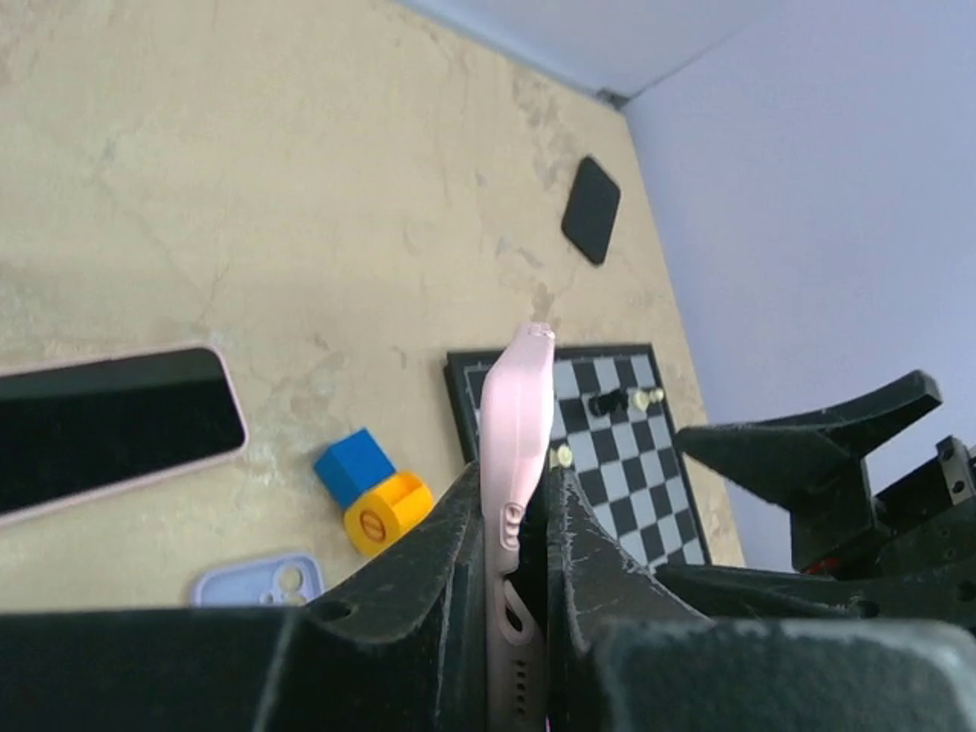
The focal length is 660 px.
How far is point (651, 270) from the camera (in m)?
0.877
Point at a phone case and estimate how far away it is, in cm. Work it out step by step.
Location: (279, 580)
Opposite edges: (197, 581), (322, 578)
Apparent size = √((322 - 197)² + (581 - 578)²) = 125 px
Actual size ≈ 7.3 cm
Distance = focal length · actual size / apparent size = 660 · 7.3 / 125 = 38.5 cm
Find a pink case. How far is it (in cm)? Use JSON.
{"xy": [113, 488], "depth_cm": 34.6}
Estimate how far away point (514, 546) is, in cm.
11.3
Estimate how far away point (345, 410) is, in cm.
47.5
